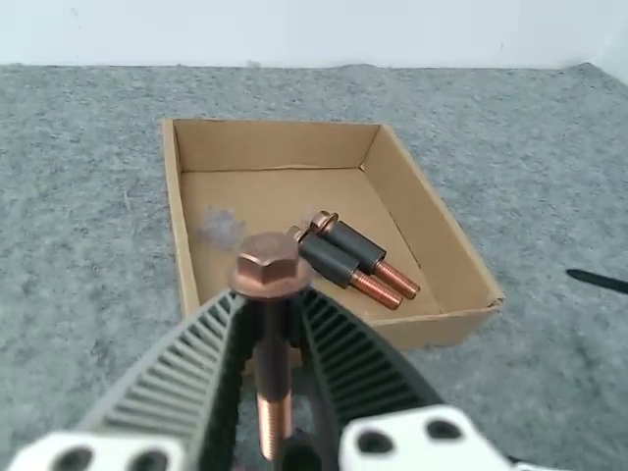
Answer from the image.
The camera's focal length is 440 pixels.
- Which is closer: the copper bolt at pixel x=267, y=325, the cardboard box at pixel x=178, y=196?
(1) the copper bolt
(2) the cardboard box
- 1
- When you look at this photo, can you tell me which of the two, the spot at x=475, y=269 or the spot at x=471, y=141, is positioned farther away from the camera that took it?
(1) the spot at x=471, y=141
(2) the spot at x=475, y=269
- 1
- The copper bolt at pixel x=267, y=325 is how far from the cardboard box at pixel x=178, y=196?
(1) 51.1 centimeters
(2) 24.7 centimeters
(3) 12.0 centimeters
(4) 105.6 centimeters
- 3
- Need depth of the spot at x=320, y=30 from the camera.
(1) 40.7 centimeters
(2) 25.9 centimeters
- 1
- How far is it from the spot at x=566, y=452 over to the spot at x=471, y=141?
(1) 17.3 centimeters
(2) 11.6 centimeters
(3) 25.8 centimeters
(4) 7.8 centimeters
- 3
